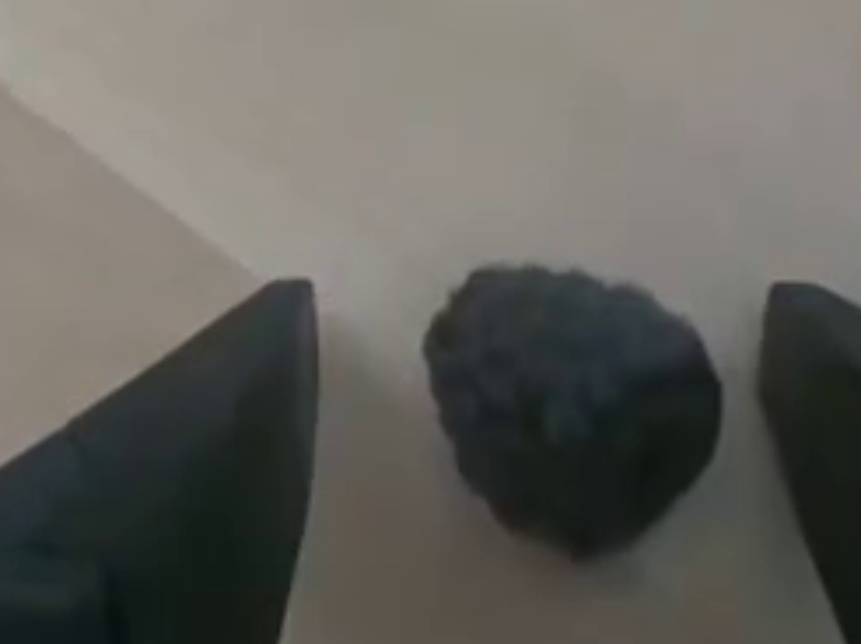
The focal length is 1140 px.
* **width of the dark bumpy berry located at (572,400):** 3 cm.
